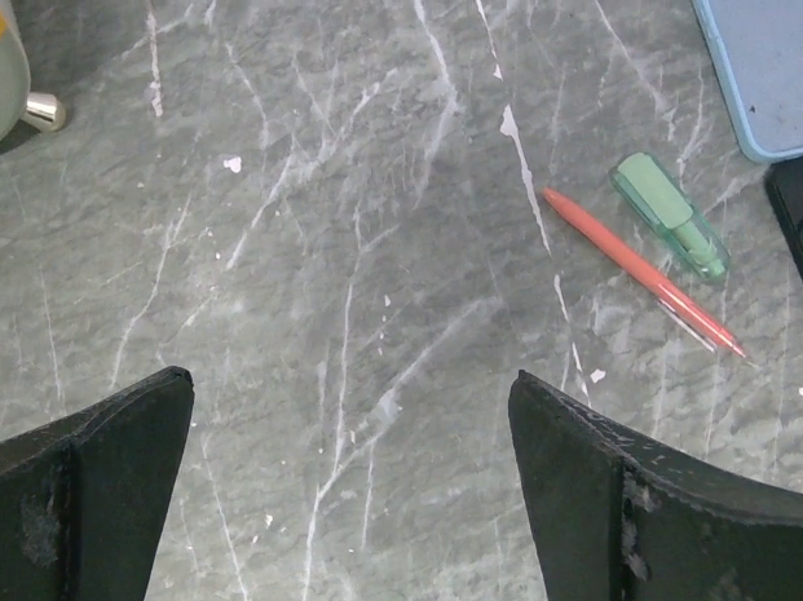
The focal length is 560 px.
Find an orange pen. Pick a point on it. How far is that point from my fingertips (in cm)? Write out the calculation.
Where the fingertips would meet: pixel (349, 379), depth ≈ 14.9 cm
Orange pen: pixel (622, 255), depth ≈ 32.0 cm
Ahead = object depth − fingertip depth = 32.0 − 14.9 = 17.1 cm
Right of the fingertips ≈ 15.0 cm
Down from the fingertips ≈ -5.1 cm
Distance = √(ahead² + right² + down²) = √(17.1² + 15.0² + (-5.1)²) = 23.3 cm
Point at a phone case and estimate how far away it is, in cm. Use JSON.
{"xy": [802, 100], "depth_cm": 33.3}
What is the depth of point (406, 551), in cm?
31.0
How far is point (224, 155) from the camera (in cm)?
36.4
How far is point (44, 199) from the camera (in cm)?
37.0
